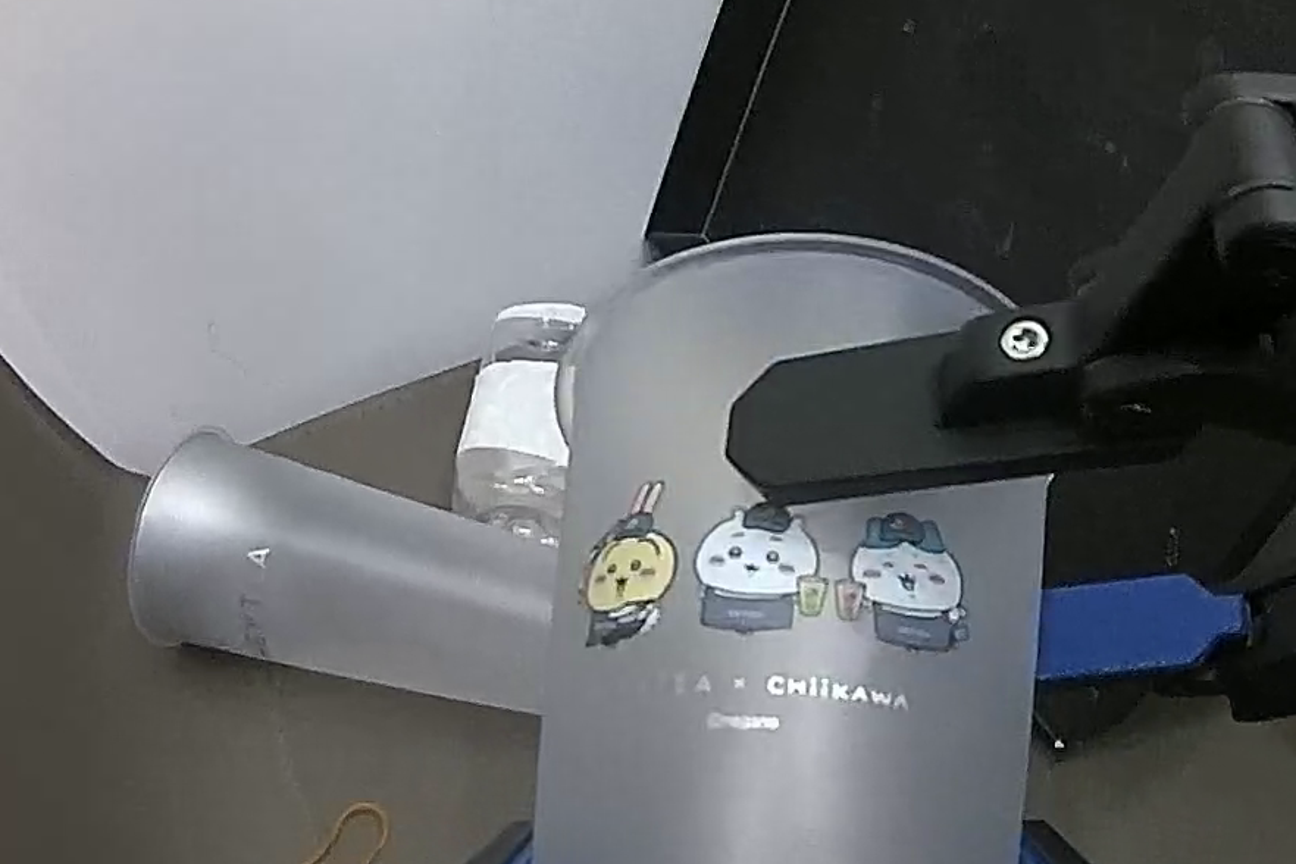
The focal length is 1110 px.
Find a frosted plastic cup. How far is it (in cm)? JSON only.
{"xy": [789, 706], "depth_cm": 11.3}
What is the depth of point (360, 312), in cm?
48.2
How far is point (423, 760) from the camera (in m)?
0.360
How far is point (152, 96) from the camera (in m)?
0.349
